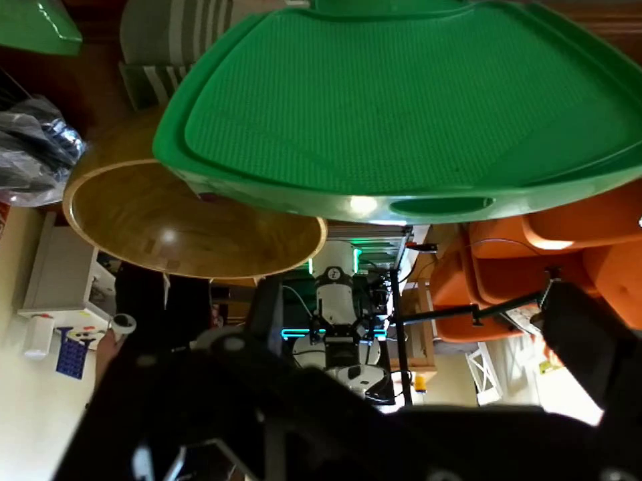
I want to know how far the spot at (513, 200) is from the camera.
The spot at (513, 200) has a depth from the camera of 216 mm.
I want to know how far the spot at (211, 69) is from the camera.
The spot at (211, 69) has a depth from the camera of 304 mm.
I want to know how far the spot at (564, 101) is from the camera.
The spot at (564, 101) has a depth from the camera of 293 mm.
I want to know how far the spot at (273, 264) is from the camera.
The spot at (273, 264) has a depth from the camera of 631 mm.
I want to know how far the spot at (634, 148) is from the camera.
The spot at (634, 148) has a depth from the camera of 259 mm.
